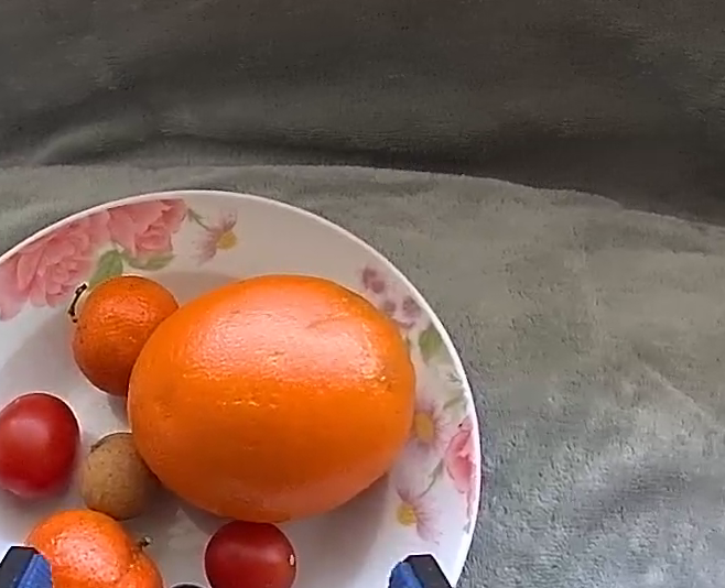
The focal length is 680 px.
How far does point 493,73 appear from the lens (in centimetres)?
24.7

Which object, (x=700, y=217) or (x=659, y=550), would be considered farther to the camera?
(x=700, y=217)

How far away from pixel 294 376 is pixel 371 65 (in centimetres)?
14.5

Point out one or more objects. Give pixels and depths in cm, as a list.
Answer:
- grey cushion (652, 468): 20.8 cm
- floral plate (454, 490): 17.5 cm
- large orange (272, 396): 15.0 cm

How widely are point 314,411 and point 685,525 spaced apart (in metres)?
0.14

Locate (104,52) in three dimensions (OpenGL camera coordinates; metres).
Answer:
(-0.097, 0.100, -0.246)

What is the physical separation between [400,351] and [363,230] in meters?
0.09

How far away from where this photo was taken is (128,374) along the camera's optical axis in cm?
18.8

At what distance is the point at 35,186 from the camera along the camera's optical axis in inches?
10.16

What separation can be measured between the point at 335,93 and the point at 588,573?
19.4cm

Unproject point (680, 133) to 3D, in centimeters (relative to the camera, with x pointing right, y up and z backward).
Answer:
(13.2, 6.8, -25.2)

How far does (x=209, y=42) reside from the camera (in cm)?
24.4

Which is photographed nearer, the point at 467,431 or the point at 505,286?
the point at 467,431

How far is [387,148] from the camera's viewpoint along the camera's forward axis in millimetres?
273

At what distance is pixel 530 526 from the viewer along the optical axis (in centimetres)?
19.8

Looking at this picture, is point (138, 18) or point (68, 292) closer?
point (68, 292)

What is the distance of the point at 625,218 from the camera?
0.863 ft

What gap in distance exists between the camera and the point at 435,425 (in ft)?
0.62
